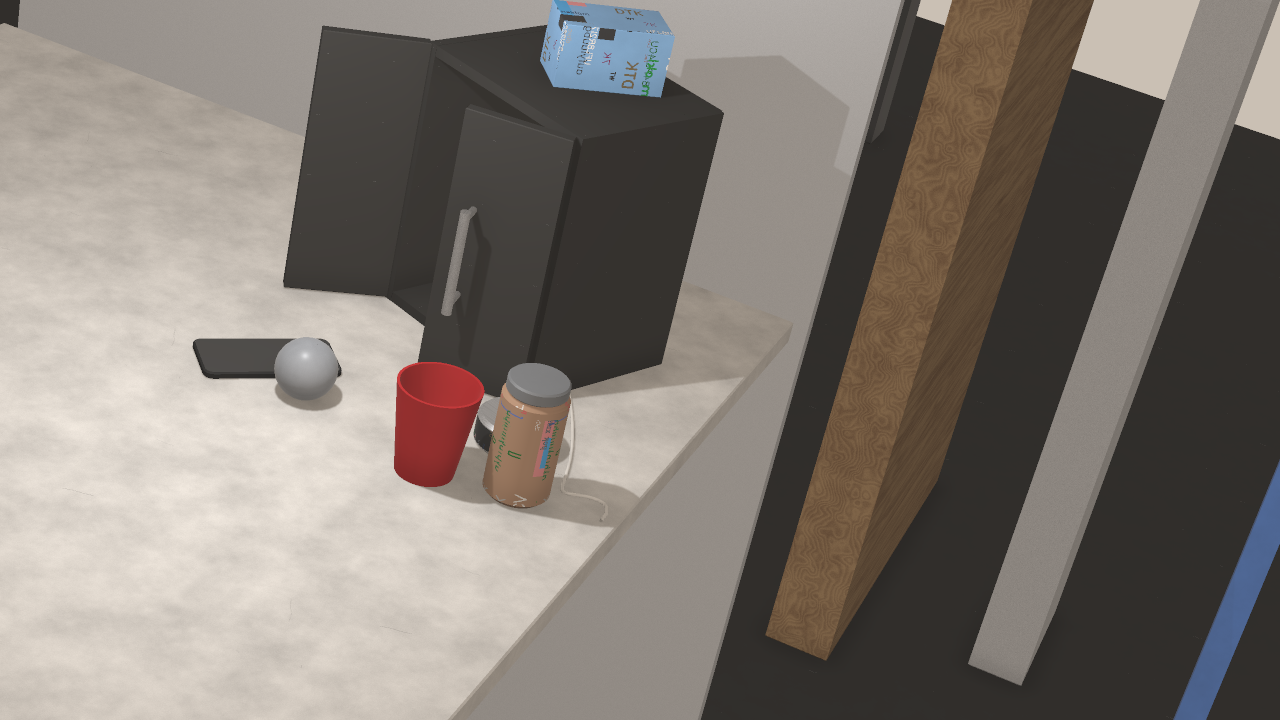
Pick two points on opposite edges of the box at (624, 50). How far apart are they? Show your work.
Physical size: about 13.6 cm
Endpoints: (544, 42), (669, 56)
Apparent size = sqrt((669 - 544)^2 + (56 - 42)^2) = 126 px
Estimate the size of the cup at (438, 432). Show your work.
Physical size: about 12.7 cm
Endpoints: (436, 486), (441, 363)
Apparent size = sqrt((441 - 436)^2 + (486 - 363)^2) = 123 px
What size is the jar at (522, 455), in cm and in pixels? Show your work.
Physical size: about 14.7 cm
Endpoints: (511, 506), (543, 364)
Apparent size = sqrt((543 - 511)^2 + (506 - 364)^2) = 146 px
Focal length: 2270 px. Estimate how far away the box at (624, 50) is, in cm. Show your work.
Depth = focal length * physical size / apparent size = 2270 * 13.6 / 126 = 245.0 cm
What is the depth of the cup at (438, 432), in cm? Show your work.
Depth = focal length * physical size / apparent size = 2270 * 12.7 / 123 = 234.4 cm
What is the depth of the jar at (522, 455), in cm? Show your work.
Depth = focal length * physical size / apparent size = 2270 * 14.7 / 146 = 228.6 cm
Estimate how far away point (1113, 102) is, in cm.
654.8
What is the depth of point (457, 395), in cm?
232.9
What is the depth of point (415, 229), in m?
2.601
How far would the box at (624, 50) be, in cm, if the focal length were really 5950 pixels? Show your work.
Depth = focal length * physical size / apparent size = 5950 * 13.6 / 126 = 642.2 cm
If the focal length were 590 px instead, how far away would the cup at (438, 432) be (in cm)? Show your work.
Depth = focal length * physical size / apparent size = 590 * 12.7 / 123 = 60.9 cm
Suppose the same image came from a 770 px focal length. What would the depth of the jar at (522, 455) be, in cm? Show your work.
Depth = focal length * physical size / apparent size = 770 * 14.7 / 146 = 77.5 cm
